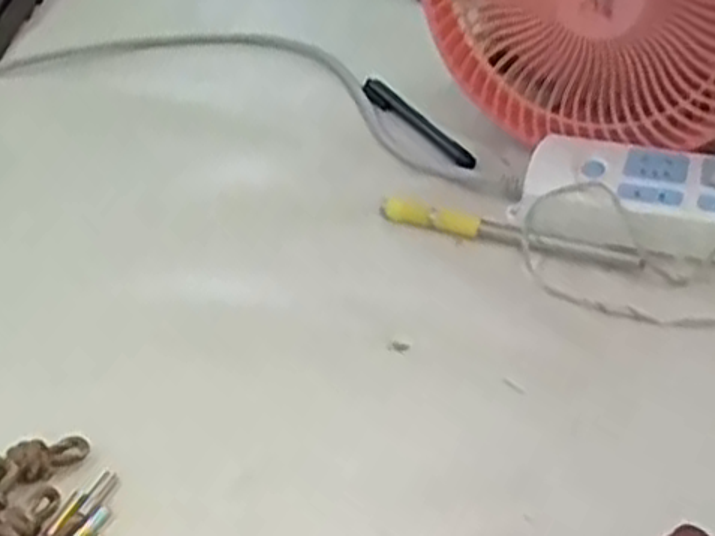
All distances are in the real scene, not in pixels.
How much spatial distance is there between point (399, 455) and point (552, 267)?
161 millimetres

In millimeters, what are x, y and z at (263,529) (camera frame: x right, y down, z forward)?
(-37, 102, 389)

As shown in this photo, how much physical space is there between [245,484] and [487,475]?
0.328 ft

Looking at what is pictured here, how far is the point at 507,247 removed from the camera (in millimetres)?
540

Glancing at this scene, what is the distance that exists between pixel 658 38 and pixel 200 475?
1.145ft

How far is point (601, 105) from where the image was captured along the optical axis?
1.999 ft

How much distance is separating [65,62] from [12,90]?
6.5cm

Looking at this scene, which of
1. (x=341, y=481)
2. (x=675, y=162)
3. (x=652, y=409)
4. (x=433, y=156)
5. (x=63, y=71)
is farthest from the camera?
(x=63, y=71)

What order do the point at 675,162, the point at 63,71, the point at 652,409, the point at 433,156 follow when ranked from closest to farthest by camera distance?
the point at 652,409 < the point at 675,162 < the point at 433,156 < the point at 63,71

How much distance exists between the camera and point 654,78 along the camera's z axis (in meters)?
0.567

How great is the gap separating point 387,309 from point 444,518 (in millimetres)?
135

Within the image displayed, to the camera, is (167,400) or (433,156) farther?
(433,156)

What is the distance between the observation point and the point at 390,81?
28.13 inches

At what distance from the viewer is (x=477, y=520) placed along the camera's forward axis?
392 mm

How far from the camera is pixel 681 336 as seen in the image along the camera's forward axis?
481 millimetres

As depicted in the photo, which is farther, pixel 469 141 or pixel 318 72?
pixel 318 72

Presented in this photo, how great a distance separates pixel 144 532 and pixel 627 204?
0.993ft

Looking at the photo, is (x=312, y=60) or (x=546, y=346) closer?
(x=546, y=346)

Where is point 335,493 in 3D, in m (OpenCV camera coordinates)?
(-0.009, 0.091, 0.402)

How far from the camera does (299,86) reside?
73.5cm

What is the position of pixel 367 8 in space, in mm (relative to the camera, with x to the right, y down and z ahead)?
(9, -231, 881)

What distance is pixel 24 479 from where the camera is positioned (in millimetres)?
404

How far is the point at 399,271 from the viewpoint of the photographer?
0.531 meters
